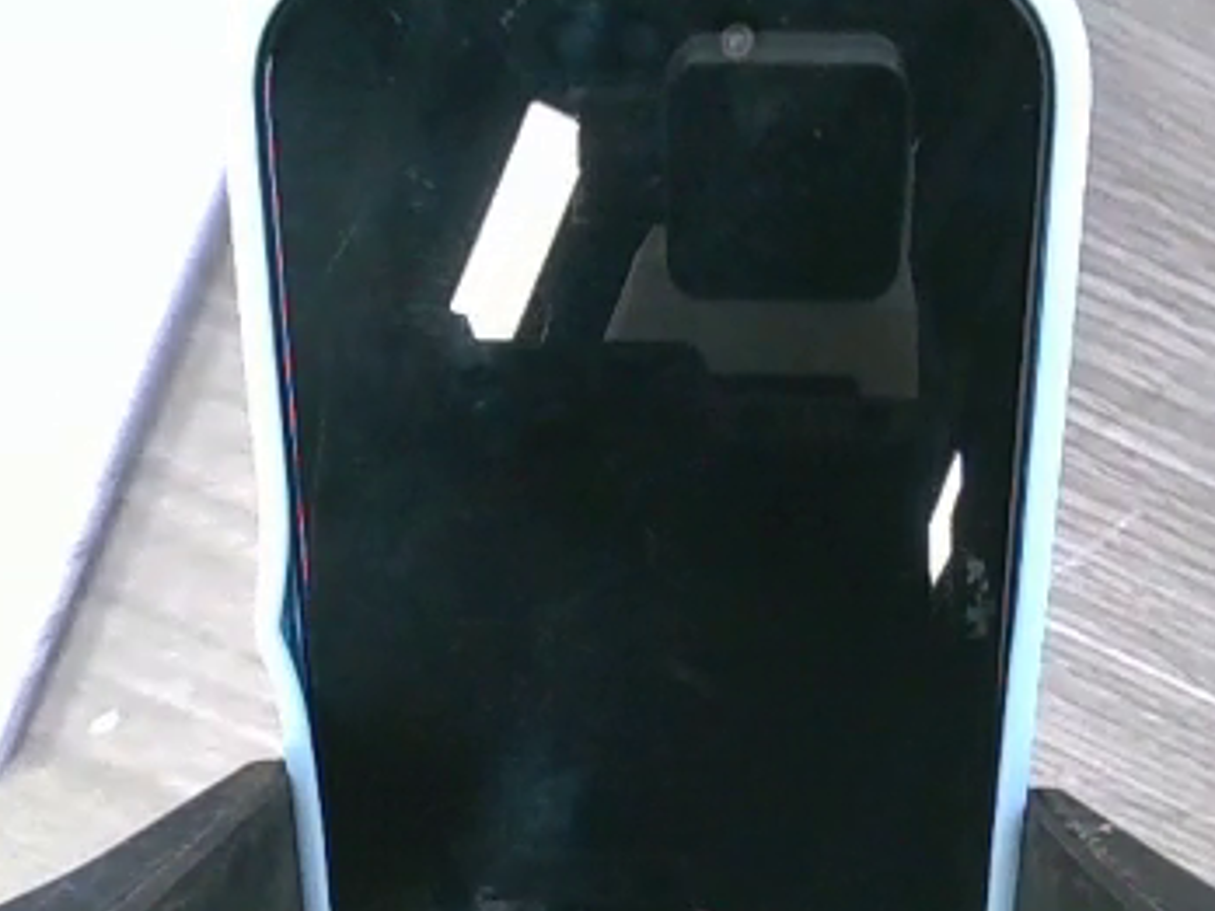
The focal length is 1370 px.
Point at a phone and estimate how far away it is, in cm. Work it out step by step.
Pixel: (654, 228)
Edges: (263, 621), (1042, 621)
Size in the image = 1042 - 263 = 779 px
True size ≈ 7.5 cm
Distance = focal length × true size / size in the image = 1370 × 7.5 / 779 = 13.2 cm
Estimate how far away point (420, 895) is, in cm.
14.2
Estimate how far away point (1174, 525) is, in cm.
22.3
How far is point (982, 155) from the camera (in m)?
0.12
